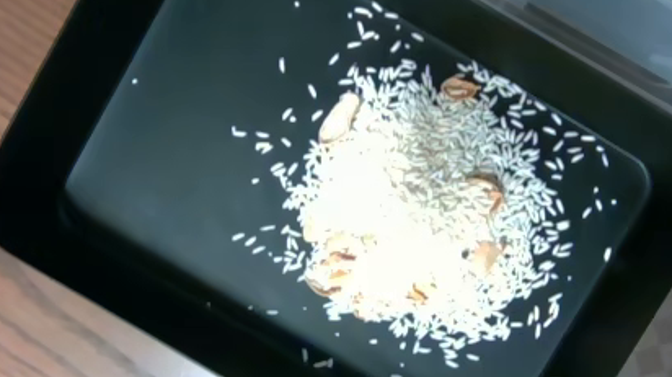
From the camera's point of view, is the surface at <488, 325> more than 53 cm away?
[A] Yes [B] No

[B] No

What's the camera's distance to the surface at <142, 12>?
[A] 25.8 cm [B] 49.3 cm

[A] 25.8 cm

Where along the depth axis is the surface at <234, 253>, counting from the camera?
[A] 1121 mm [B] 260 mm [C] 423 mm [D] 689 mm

[B] 260 mm

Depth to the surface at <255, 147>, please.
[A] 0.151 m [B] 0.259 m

[B] 0.259 m

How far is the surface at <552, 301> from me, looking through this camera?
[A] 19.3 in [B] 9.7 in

[B] 9.7 in

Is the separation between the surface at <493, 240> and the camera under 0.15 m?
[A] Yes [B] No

[B] No

